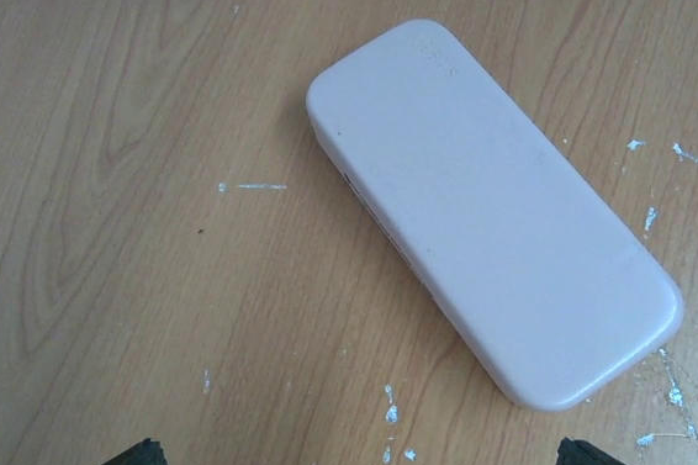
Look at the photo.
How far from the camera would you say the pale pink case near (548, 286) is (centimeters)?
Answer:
16.7 centimeters.
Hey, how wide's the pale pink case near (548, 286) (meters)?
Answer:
0.070 meters.
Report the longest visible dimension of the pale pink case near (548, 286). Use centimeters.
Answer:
15.9 centimeters.
